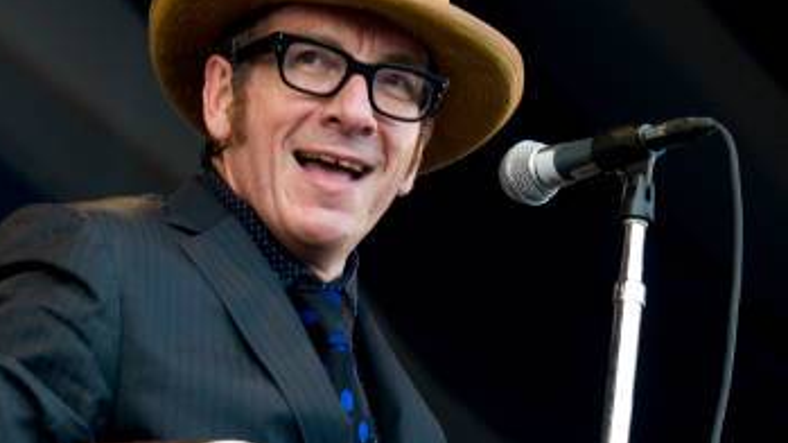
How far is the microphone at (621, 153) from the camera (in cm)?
349.0
